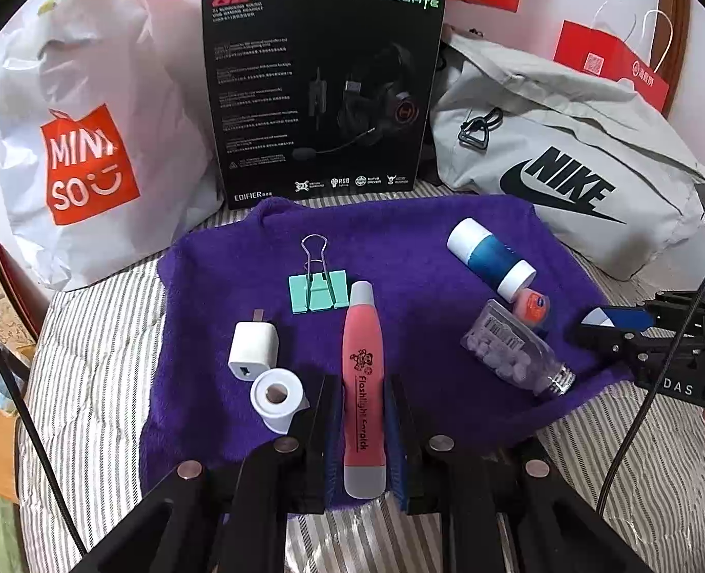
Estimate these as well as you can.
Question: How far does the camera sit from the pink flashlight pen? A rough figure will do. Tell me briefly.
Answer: Measured from the camera, the pink flashlight pen is 11 cm away.

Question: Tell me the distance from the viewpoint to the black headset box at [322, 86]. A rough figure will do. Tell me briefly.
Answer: The distance between the lens and the black headset box at [322, 86] is 24 cm.

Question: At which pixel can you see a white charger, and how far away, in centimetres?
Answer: [253, 350], 18 cm

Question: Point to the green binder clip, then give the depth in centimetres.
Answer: [317, 291], 22 cm

